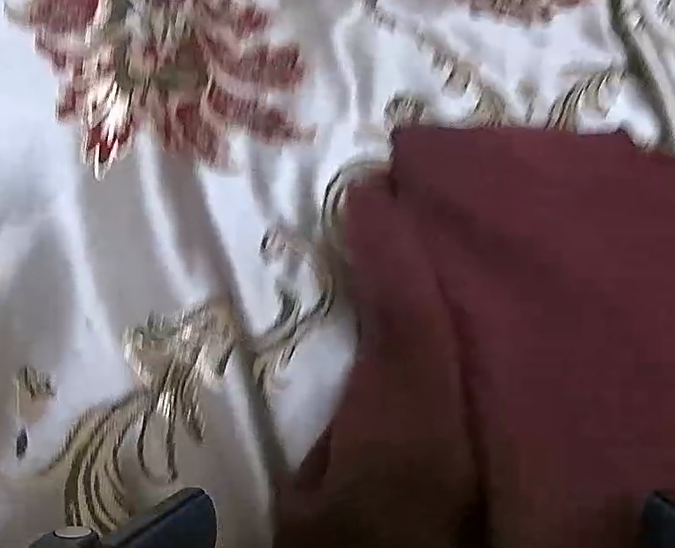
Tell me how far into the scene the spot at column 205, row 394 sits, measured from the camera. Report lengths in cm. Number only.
17.1
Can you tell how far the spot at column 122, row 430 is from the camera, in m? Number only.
0.162
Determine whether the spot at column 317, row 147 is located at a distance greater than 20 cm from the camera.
Yes
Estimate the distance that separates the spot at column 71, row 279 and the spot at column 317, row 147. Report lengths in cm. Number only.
12.4
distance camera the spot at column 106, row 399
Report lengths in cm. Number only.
16.7
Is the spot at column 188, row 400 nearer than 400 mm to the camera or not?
Yes
